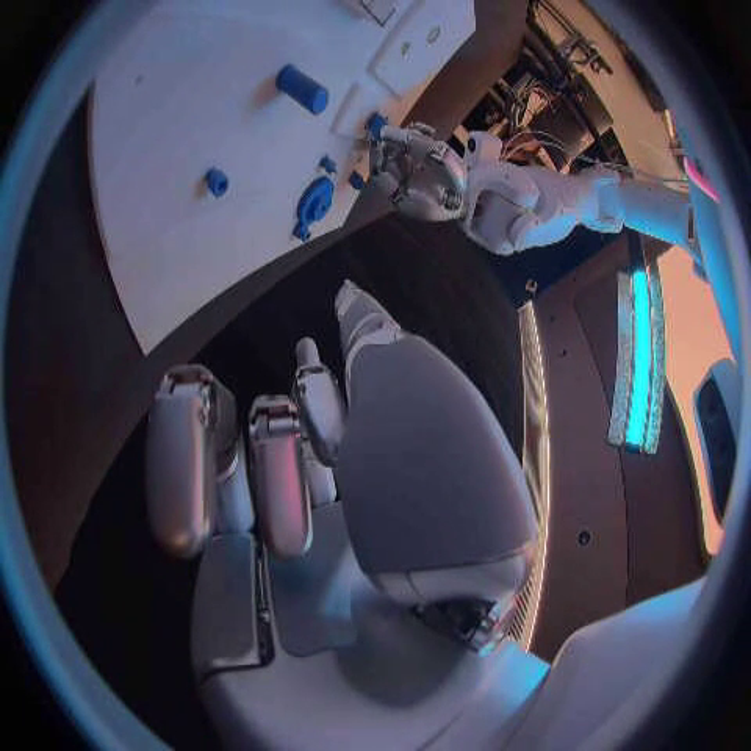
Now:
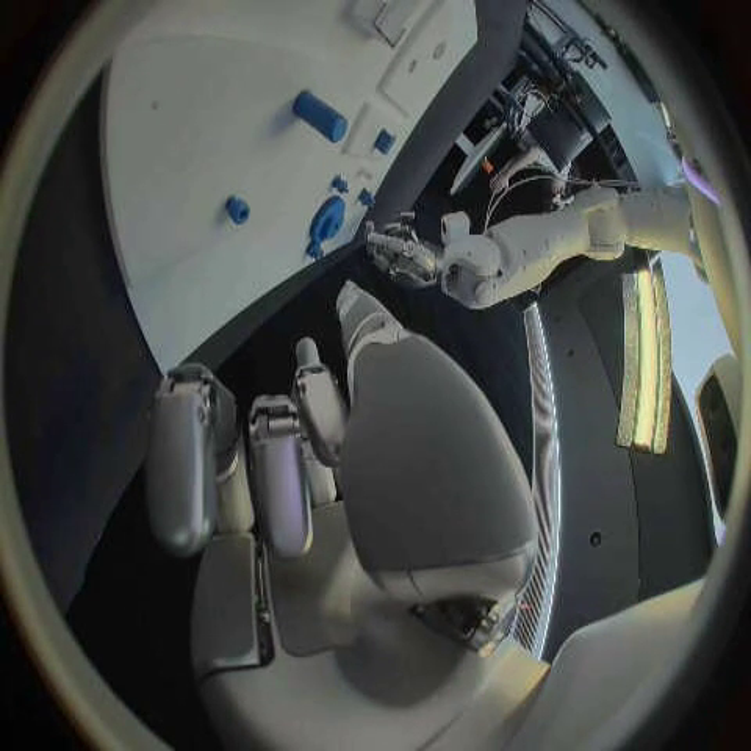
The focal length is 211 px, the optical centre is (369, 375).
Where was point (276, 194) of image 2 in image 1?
[259, 170]
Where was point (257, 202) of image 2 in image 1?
[239, 176]
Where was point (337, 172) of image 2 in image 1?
[325, 152]
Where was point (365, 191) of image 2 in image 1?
[355, 174]
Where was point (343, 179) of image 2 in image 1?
[331, 159]
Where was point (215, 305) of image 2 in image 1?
[196, 282]
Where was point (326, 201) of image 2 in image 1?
[313, 181]
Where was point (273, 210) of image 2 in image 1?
[256, 186]
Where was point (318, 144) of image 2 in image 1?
[302, 119]
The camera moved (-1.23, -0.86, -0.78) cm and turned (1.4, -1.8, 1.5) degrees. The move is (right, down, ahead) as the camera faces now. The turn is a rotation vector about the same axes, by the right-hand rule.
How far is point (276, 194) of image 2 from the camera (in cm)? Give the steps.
Match in image 1: (259, 170)
Lens distortion: too large to triangulate
Depth by eye ~ 14.6 cm
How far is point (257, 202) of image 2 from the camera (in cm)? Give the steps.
Match in image 1: (239, 176)
Lens distortion: too large to triangulate
Depth by eye ~ 13.3 cm
